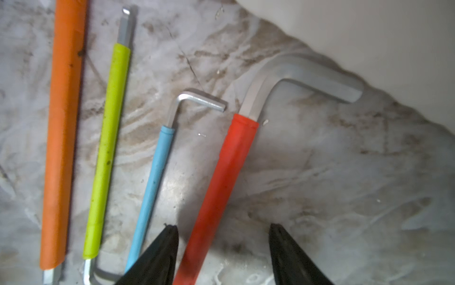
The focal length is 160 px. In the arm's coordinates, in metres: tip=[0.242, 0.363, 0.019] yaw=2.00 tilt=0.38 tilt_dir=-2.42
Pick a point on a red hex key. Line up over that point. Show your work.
Red hex key: at (236, 152)
Spot straight below the gripper: (225, 229)
Offset right in the picture ≈ 0.006 m
Offset up in the picture ≈ 0.047 m
Picture right, in the arm's axes = (cos(yaw), sin(yaw)) = (cos(2.00), sin(2.00)) = (-0.416, 0.909)
Picture up, in the arm's axes = (-sin(yaw), cos(yaw)) = (-0.909, -0.416)
Move = offset right * picture right + offset up * picture up = 0.006 * (-0.416, 0.909) + 0.047 * (-0.909, -0.416) = (-0.045, -0.014) m
Goal = tip + move = (0.242, 0.363) + (-0.045, -0.014) = (0.197, 0.349) m
Length of the move = sqrt((-0.045)^2 + (-0.014)^2) = 0.047 m
Lined up already (within 0.02 m)? 0.047 >= 0.02, so no
